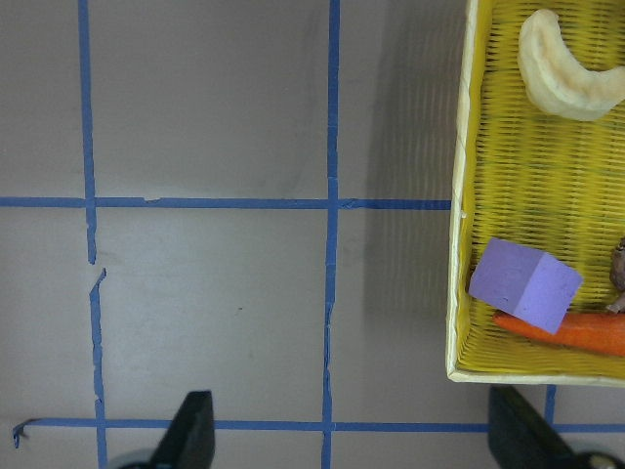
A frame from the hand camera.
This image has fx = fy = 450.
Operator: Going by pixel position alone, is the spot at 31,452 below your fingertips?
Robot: yes
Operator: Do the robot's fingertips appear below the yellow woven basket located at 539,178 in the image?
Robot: yes
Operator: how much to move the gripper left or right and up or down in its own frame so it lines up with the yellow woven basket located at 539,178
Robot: right: 206 millimeters, then up: 84 millimeters
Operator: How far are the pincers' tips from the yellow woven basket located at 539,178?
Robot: approximately 370 millimeters
